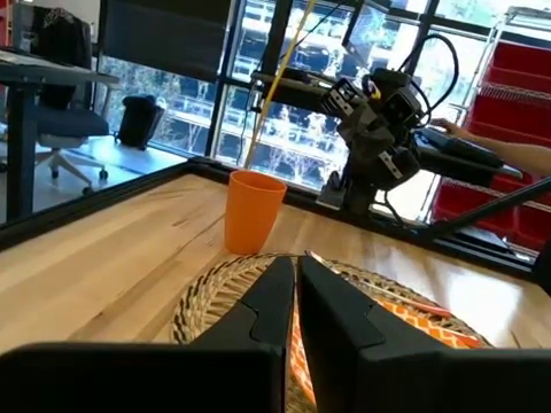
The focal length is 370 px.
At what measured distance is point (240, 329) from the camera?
63 mm

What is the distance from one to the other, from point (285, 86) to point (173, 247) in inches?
29.84

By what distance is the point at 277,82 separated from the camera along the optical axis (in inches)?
42.21

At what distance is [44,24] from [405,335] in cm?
316.1

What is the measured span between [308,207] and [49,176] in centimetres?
272.6

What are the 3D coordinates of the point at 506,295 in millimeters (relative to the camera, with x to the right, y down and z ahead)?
(380, 147, 621)

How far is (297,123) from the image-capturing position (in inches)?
130.46

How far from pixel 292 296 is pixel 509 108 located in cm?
341.9

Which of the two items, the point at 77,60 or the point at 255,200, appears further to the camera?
the point at 77,60

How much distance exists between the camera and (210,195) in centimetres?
69.1

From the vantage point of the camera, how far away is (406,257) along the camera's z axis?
0.668 m

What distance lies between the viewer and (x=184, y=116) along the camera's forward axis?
3837 millimetres

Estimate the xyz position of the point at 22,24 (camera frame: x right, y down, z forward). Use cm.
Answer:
(-171.1, -122.9, 243.5)

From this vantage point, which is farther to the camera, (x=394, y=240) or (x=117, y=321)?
(x=394, y=240)

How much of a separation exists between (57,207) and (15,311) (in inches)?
7.58

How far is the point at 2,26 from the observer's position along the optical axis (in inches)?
88.84

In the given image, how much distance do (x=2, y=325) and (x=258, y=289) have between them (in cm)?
31.4

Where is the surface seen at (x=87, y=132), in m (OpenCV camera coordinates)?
(-1.354, -0.533, 2.623)

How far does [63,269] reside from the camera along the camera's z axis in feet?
1.241

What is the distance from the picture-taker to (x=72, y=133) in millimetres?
2528

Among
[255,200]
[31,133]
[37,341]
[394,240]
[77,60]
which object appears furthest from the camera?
[77,60]

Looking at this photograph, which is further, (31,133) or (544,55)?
(544,55)

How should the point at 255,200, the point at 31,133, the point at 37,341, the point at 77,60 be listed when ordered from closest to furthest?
the point at 37,341, the point at 255,200, the point at 31,133, the point at 77,60
